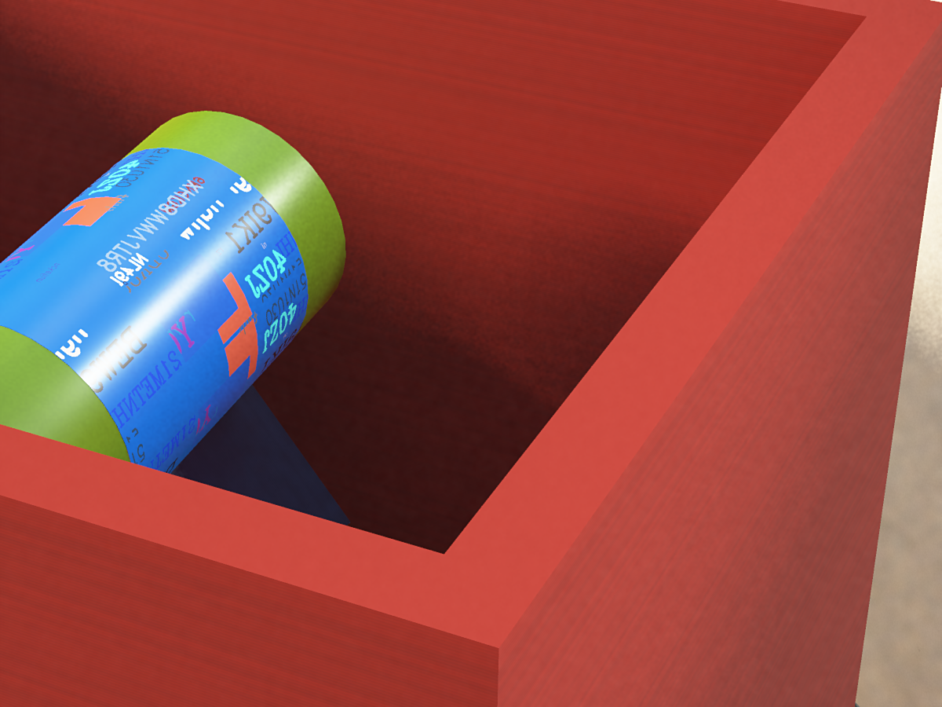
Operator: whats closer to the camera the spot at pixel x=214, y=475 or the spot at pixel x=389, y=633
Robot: The spot at pixel x=389, y=633 is nearer.
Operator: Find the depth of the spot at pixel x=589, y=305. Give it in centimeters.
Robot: Maybe 43.6 cm.
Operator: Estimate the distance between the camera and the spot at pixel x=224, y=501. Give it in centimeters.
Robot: It's roughly 25.3 cm from the lens.
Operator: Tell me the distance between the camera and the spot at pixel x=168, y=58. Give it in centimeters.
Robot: Roughly 45.2 cm.
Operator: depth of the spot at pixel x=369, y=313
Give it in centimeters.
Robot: Depth: 46.2 cm.
